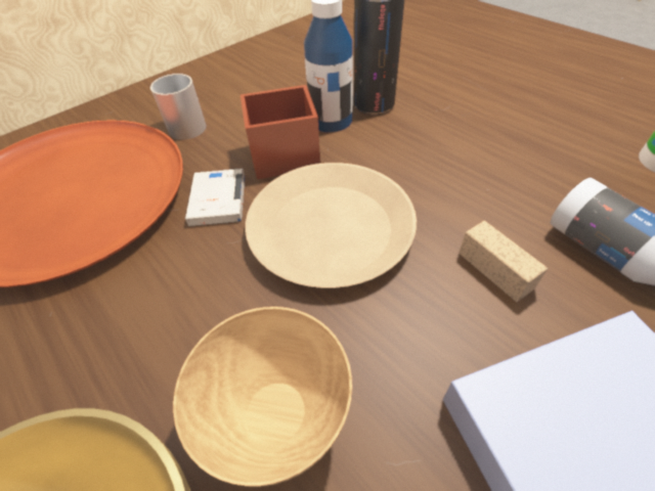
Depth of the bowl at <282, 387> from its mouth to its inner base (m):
0.05
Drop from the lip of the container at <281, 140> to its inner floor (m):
0.06
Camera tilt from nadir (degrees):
40
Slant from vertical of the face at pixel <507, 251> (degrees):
90
